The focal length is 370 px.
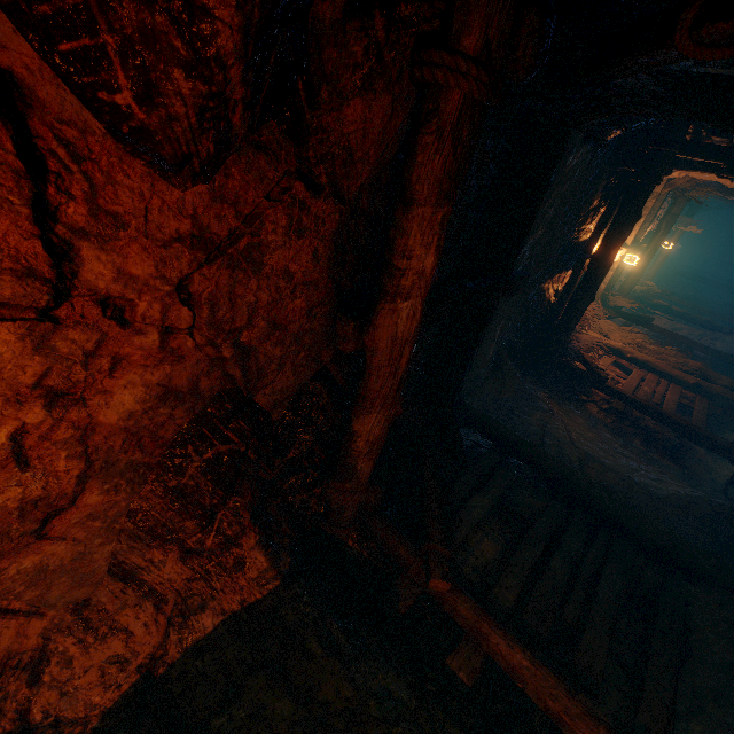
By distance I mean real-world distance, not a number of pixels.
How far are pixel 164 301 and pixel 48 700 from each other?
9.20ft

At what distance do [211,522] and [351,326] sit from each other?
1.90 meters

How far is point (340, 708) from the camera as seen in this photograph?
272 centimetres

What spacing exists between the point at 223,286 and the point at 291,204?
659 millimetres

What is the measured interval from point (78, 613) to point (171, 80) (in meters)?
3.48

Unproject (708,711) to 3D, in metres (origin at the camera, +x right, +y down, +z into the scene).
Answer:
(3.17, 3.20, 3.41)

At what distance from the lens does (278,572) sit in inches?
120

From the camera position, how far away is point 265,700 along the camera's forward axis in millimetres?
2740

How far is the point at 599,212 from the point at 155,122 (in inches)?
321

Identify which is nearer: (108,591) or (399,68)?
(399,68)

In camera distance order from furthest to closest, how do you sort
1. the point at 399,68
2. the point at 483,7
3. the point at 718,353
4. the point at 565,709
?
1. the point at 718,353
2. the point at 565,709
3. the point at 399,68
4. the point at 483,7

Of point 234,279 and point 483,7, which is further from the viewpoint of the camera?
point 234,279

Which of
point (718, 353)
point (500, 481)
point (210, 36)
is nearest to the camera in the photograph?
point (210, 36)

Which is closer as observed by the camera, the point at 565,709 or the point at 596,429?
the point at 565,709

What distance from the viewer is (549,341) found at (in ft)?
25.1

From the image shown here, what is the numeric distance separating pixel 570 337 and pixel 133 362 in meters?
8.54

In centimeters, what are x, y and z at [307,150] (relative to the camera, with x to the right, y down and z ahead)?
(-35, -127, 215)

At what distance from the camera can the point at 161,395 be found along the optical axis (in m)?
2.41

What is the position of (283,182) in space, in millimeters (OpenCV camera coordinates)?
(-489, -1081, 2156)

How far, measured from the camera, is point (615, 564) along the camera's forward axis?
4.17 meters

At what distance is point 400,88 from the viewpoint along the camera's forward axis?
2.03 meters

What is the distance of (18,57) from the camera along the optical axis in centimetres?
127

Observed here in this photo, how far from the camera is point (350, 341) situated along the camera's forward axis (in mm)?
2672
